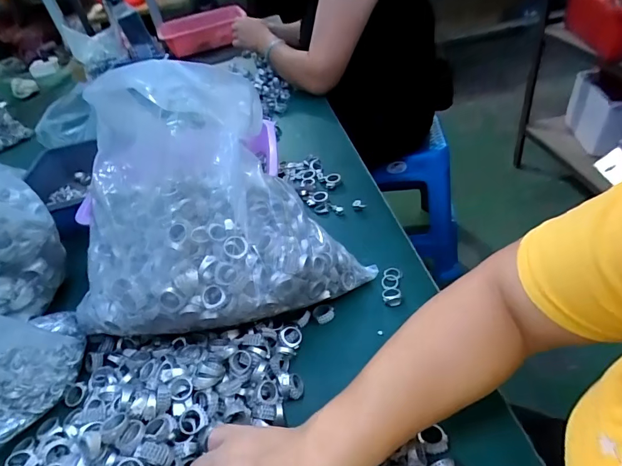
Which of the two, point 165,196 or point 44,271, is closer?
point 165,196

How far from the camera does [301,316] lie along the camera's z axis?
18.42 inches

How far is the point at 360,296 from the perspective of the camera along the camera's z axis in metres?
0.480

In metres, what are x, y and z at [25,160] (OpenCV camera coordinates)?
(-0.762, -0.194, 1.060)

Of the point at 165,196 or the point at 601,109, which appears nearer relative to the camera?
the point at 165,196

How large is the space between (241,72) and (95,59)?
1.733ft

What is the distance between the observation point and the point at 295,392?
39.2cm

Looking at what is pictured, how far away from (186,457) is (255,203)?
25.2 centimetres

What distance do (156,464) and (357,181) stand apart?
470 mm

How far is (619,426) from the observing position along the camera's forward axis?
202 mm

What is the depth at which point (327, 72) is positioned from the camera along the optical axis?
3.549ft

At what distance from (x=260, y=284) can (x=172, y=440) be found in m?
0.154

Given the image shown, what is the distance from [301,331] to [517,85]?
5.411 feet

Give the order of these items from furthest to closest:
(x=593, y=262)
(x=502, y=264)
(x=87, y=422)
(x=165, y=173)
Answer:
(x=165, y=173)
(x=87, y=422)
(x=502, y=264)
(x=593, y=262)

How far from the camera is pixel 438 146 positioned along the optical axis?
1112 mm

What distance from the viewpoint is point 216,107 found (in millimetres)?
363

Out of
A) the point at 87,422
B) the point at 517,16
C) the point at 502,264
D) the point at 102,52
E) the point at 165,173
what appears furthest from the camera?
the point at 517,16

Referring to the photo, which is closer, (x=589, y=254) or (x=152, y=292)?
(x=589, y=254)

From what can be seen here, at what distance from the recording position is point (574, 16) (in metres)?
1.003

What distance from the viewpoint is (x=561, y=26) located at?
113.0cm

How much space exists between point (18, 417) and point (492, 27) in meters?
2.007

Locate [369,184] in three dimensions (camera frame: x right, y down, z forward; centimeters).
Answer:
(9.4, -7.8, 63.8)

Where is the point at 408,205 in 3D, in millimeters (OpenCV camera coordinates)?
(377, -107, 1543)
